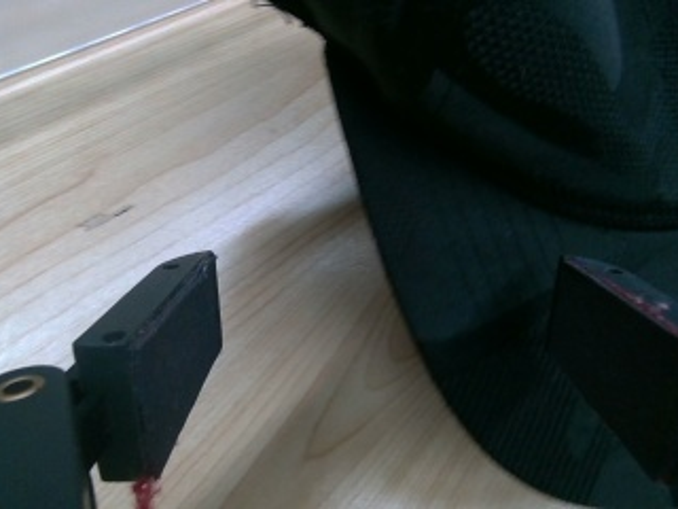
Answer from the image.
depth from camera for pixel <143, 355>
(in cm) A rough figure will do. Leave out the unit.
7
Guess how far pixel <242, 90> is from the lens. (in cm) A rough figure will do. Leave out the unit.
22
In this image, which is closer: pixel <297, 393> or pixel <168, 22>?
pixel <297, 393>
